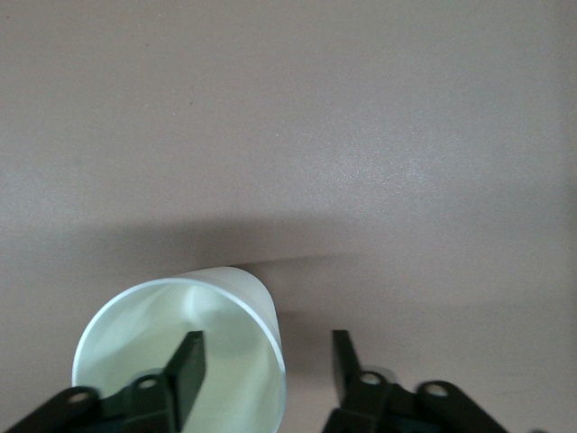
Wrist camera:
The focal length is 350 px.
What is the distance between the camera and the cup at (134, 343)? 16 cm.
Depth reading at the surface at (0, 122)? 20 cm.
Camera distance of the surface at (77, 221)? 20 cm.
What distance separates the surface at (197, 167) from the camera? 20 cm.
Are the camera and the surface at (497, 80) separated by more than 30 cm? No.
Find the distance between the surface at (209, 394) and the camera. 18 cm.
